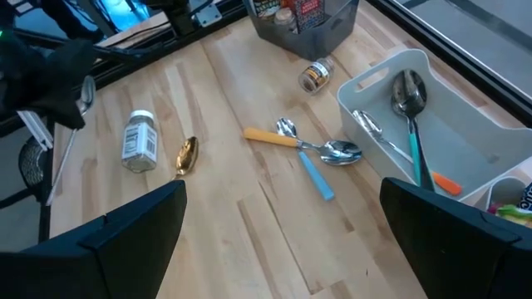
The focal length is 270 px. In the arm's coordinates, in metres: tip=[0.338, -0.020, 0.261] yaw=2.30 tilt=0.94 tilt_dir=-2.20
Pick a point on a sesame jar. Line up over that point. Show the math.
Sesame jar: at (140, 139)
Where the gripper would land: (336, 273)
Error right in the picture ≈ -0.295 m
Error up in the picture ≈ 0.214 m
Picture right, in the arm's axes = (cos(yaw), sin(yaw)) = (cos(2.30), sin(2.30)) = (-0.666, 0.746)
Picture up, in the arm's axes = (-sin(yaw), cos(yaw)) = (-0.746, -0.666)
Move = error right × picture right + error up × picture up = -0.295 × (-0.666, 0.746) + 0.214 × (-0.746, -0.666) = (0.037, -0.363) m
Goal = tip + move = (0.338, -0.020) + (0.037, -0.363) = (0.375, -0.383) m
Length of the move = √(0.037² + (-0.363)²) = 0.365 m
Lined up to begin with (within 0.02 m)? 0.365 ≥ 0.02, so no
